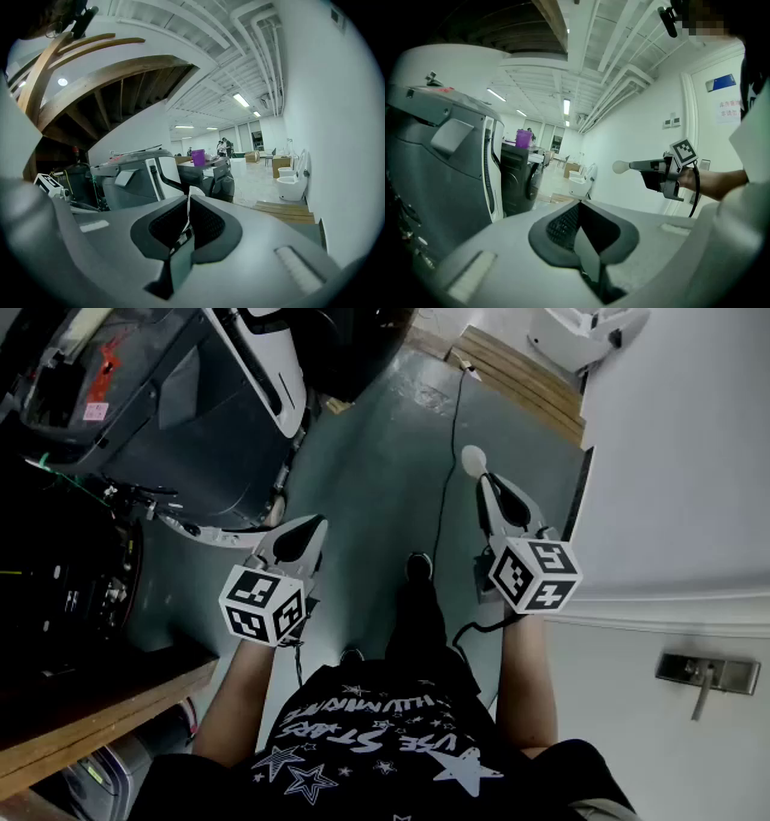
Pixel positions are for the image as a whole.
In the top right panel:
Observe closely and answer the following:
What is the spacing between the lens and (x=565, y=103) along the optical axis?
2.598m

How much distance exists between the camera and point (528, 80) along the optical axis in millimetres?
2064

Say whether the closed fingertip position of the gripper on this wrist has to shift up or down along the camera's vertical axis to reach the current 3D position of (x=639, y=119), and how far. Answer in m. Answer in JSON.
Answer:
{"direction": "up", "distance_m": 0.613}

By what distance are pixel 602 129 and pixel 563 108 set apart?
1.861 metres

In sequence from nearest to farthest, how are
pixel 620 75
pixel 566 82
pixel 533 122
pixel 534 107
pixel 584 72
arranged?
1. pixel 620 75
2. pixel 584 72
3. pixel 566 82
4. pixel 534 107
5. pixel 533 122

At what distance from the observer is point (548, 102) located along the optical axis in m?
3.443

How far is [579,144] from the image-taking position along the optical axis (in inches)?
195.30

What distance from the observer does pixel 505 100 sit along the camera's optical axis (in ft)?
10.211

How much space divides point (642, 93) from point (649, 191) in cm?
153.5

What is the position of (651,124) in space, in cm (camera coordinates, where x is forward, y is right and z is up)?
(97.2, 96.6, 40.4)

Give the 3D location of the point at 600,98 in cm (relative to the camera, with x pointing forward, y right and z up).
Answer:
(191.5, 52.6, 133.8)

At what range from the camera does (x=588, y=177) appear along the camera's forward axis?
2395mm

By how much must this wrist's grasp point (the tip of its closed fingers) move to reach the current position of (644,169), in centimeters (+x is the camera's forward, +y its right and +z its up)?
(12.4, 18.9, 0.8)

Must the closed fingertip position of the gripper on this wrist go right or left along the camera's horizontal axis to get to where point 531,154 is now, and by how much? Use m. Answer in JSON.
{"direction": "left", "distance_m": 0.458}

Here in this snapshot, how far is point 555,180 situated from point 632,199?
246.2cm

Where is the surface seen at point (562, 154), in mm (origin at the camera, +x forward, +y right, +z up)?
(4833, -872, -4)

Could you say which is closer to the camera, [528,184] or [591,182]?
[528,184]

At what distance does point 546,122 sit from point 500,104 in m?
2.848

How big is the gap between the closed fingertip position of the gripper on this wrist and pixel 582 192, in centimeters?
249.5

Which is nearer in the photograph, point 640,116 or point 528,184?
point 528,184

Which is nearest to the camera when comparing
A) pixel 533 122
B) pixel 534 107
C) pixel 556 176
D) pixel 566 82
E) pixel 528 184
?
pixel 528 184

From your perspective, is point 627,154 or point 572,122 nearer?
point 627,154

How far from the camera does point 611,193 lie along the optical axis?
149.8 centimetres

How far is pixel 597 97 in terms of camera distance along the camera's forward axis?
94.33 inches

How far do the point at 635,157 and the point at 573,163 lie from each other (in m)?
2.622

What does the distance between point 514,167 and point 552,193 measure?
1.595m

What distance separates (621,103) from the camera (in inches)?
74.89
